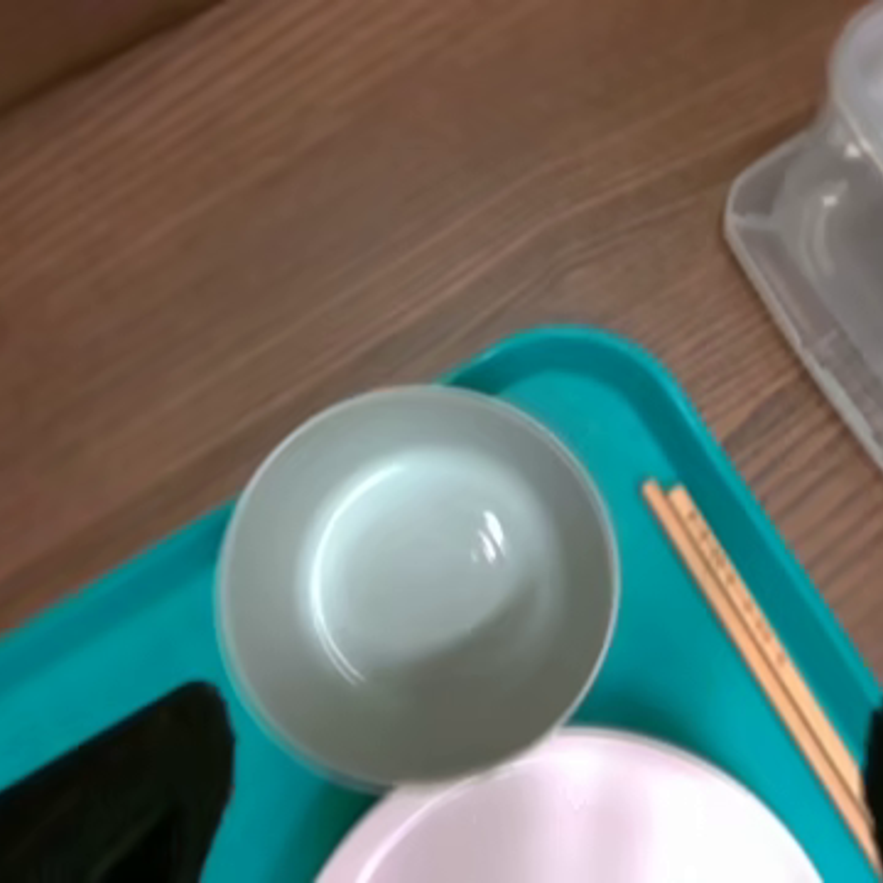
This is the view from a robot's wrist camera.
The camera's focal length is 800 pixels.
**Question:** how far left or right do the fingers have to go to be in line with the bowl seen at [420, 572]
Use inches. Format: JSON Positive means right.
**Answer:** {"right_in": -1.8}

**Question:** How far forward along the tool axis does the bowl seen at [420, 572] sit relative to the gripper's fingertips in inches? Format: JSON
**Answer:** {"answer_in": 6.5}

